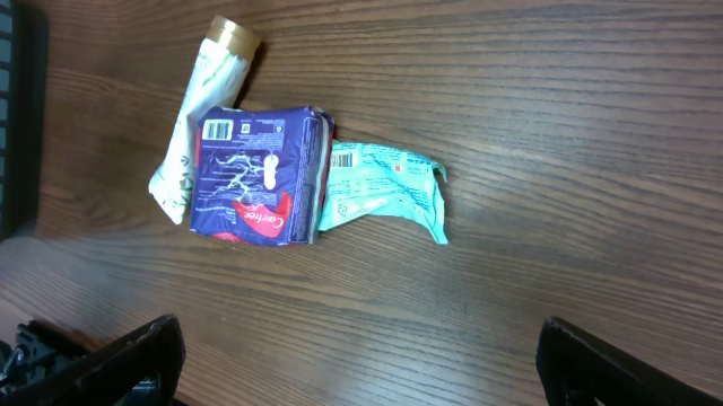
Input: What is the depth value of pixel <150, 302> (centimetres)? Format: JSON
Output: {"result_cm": 45.6}
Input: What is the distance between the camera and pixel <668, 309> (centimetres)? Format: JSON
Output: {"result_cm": 27.2}
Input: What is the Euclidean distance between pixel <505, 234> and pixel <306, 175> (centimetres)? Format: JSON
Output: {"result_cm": 17.6}
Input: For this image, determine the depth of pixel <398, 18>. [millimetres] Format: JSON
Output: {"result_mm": 336}
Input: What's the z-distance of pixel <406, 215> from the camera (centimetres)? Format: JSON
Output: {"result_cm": 32.2}
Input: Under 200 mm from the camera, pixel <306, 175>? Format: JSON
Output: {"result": false}
